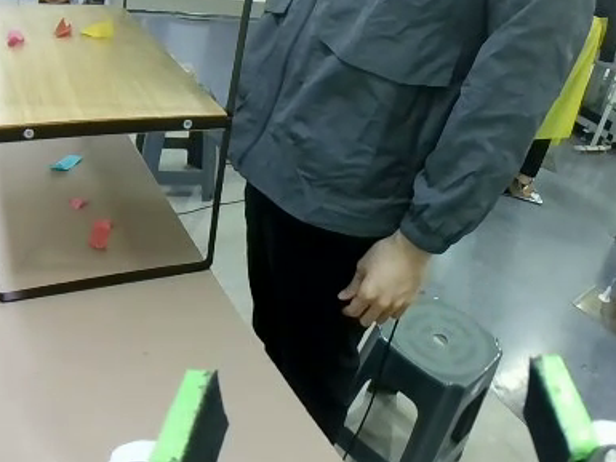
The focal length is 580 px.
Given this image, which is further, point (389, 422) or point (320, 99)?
point (389, 422)

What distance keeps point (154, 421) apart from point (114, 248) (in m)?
0.218

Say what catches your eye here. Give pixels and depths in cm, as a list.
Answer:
- dark stool (434, 354): 121.0 cm
- shelf (103, 83): 48.8 cm

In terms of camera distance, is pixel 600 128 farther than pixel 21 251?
Yes

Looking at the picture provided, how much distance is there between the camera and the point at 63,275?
0.505m

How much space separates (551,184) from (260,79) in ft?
10.179

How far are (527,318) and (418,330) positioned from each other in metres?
1.014

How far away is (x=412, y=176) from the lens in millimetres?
676

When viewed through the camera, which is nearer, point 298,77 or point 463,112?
point 463,112

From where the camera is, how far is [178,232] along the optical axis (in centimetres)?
60.9

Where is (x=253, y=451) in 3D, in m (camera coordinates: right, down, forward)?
(-0.041, 0.159, 0.395)

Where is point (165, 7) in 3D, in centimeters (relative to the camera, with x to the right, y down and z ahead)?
(-47.2, -72.1, 173.9)

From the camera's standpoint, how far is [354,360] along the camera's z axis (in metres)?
0.919

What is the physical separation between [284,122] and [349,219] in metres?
0.144

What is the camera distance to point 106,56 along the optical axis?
55.0 cm

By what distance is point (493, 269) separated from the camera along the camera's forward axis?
7.757ft

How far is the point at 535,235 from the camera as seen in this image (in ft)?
8.932

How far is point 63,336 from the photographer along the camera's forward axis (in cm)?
44.3
